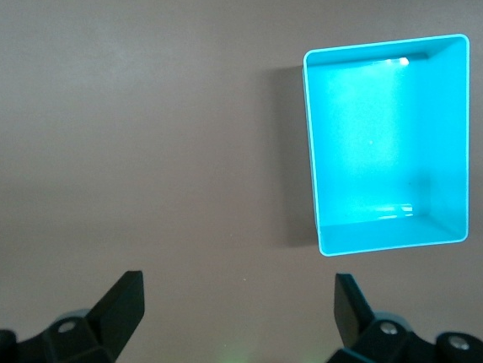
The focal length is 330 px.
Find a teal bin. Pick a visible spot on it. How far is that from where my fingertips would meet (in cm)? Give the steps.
Where the fingertips would meet: pixel (242, 280), depth ≈ 16.4 cm
Teal bin: pixel (386, 103), depth ≈ 58.7 cm
Ahead = object depth − fingertip depth = 58.7 − 16.4 = 42.3 cm
Right of the fingertips ≈ 23.2 cm
Down from the fingertips ≈ -16.5 cm
Total distance = √(ahead² + right² + down²) = √(42.3² + 23.2² + (-16.5)²) = 51.0 cm
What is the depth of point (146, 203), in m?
0.620
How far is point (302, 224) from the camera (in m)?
0.629
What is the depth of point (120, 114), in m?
0.589
